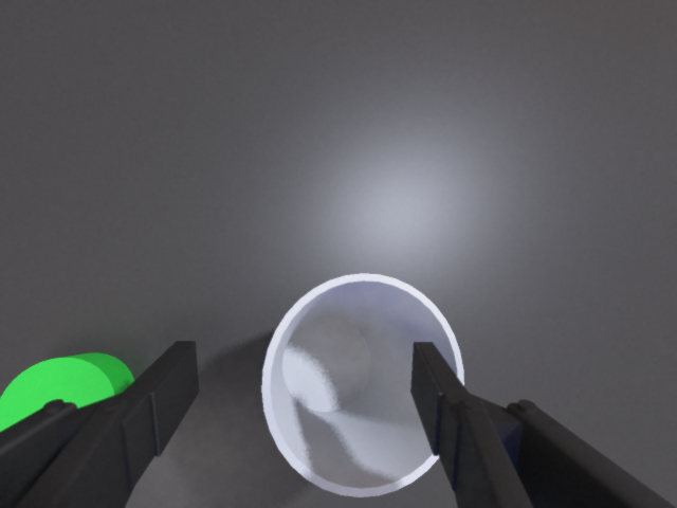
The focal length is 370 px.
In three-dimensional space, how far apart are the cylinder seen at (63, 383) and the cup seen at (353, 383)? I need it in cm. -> 14.0
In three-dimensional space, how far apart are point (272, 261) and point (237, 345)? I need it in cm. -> 5.2
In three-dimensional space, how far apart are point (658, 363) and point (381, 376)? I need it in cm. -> 23.1
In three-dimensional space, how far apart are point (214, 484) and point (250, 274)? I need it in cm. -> 11.1
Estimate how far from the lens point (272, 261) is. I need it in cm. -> 22.4
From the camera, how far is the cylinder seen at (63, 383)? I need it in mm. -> 158
